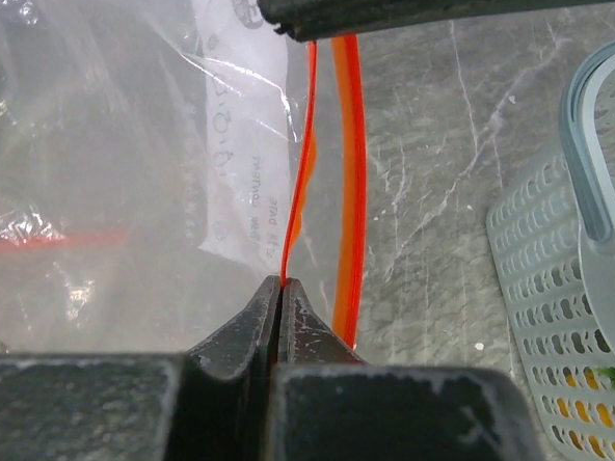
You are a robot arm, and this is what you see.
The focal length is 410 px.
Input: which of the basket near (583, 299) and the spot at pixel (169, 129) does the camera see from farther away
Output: the spot at pixel (169, 129)
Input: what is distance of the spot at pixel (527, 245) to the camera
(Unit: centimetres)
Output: 30.8 cm
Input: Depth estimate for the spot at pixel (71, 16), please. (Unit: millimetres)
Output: 443 mm
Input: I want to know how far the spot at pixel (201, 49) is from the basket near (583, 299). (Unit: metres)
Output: 0.414 m
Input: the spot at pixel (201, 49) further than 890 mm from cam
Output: no
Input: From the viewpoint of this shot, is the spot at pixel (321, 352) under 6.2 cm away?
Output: no
